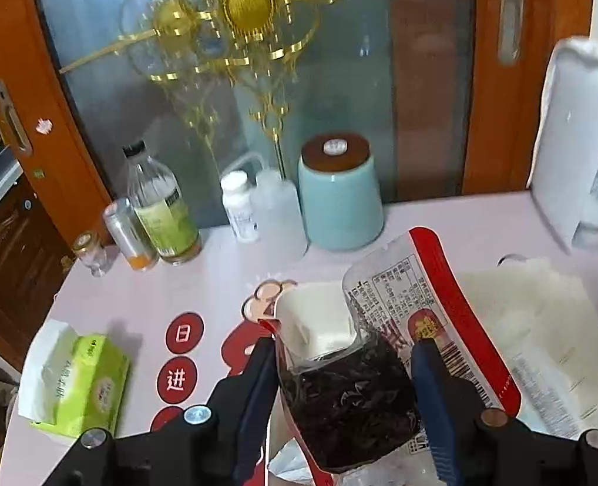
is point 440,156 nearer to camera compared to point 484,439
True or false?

False

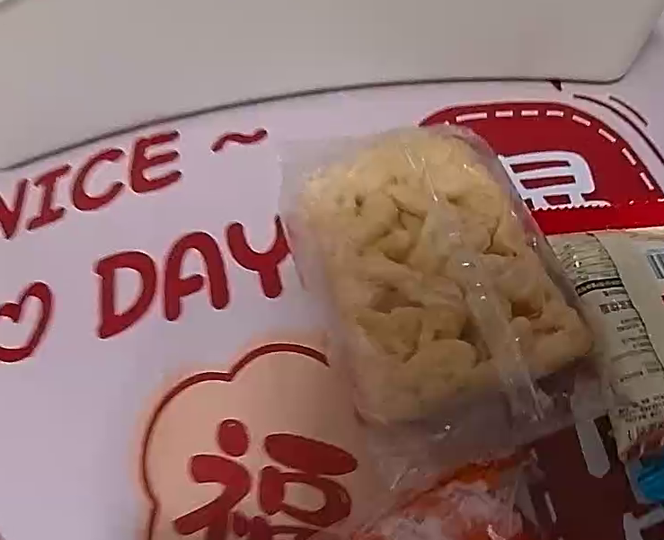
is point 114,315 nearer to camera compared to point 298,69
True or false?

True

